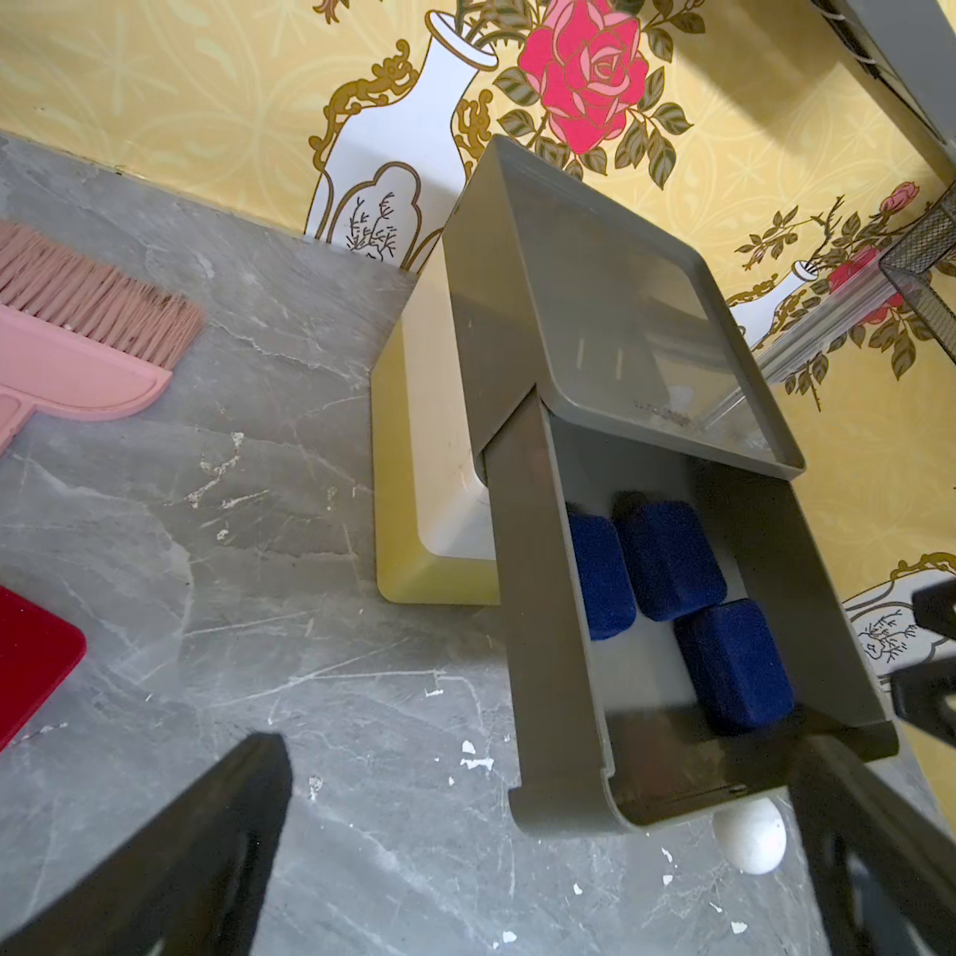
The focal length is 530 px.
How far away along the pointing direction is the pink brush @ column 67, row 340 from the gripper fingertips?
26 cm

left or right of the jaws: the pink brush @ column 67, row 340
Left

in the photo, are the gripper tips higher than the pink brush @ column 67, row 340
No

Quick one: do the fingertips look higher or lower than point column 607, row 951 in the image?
Higher

